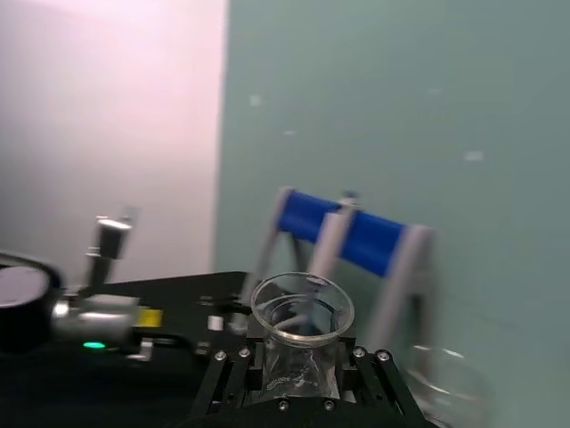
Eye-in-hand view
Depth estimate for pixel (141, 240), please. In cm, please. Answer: 106.7 cm.
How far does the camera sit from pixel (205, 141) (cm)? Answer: 107.4 cm.
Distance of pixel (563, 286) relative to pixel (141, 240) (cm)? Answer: 101.2 cm.
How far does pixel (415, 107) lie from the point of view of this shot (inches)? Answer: 19.9 in.
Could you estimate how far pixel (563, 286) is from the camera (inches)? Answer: 14.0 in.
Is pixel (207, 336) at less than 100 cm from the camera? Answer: Yes.
